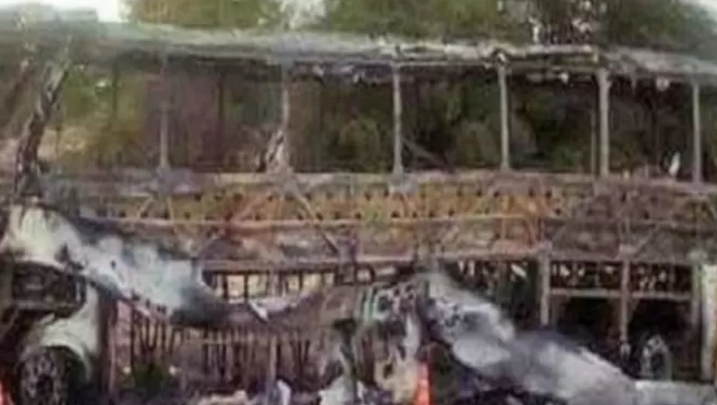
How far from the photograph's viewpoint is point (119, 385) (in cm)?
2186

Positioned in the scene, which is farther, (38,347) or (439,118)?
(439,118)

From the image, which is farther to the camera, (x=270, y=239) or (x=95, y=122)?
(x=95, y=122)

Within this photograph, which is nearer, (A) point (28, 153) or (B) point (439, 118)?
(A) point (28, 153)

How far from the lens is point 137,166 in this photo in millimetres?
22159

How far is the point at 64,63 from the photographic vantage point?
20.9 m

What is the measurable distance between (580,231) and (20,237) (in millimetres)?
6017

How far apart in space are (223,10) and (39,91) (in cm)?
3259

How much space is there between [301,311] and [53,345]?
2584 millimetres

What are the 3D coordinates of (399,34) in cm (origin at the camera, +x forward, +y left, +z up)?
(4503, -80, 329)

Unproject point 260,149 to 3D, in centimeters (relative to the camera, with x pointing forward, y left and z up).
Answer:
(2323, 99, 54)

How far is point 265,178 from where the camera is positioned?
72.7ft

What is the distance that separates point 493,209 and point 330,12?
25212mm

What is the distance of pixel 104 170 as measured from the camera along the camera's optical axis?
21528 millimetres

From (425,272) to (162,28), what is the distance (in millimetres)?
3596

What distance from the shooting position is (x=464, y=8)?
150 ft

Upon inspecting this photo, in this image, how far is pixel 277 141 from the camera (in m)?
22.6

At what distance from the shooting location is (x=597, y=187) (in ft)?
77.4

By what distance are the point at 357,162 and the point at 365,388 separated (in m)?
2.57

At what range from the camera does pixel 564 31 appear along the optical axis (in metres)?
49.4

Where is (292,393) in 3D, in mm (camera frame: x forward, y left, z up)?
(22322, 641, -1853)
